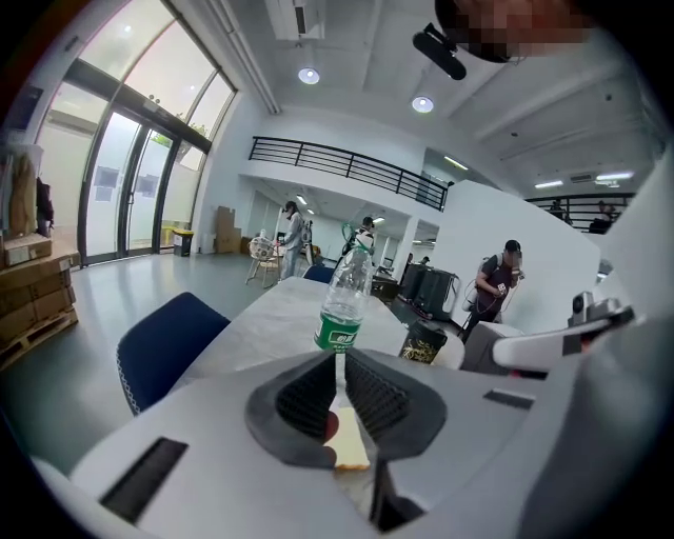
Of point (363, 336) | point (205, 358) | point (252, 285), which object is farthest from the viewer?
point (252, 285)

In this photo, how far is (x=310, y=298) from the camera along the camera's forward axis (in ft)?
2.567

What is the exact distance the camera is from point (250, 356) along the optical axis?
1.061 feet

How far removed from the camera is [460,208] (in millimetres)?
3368

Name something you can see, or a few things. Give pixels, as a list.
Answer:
- bread (351, 447)

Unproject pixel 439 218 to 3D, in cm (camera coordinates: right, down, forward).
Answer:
(301.0, -154.8, 414.3)

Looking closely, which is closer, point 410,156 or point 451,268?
point 451,268

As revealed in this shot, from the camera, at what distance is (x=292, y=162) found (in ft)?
13.058

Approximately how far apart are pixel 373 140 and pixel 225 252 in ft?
17.805

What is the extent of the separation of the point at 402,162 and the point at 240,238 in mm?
5540

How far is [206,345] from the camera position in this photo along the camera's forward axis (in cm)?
30.6

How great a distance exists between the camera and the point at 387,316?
81.6cm

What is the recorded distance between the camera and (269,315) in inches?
20.63

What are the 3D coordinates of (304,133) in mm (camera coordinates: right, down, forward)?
(-989, -4069, 3791)

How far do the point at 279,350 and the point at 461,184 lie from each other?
524.3 cm

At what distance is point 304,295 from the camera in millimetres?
805

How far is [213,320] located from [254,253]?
217.7 centimetres

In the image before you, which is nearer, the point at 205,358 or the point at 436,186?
the point at 205,358
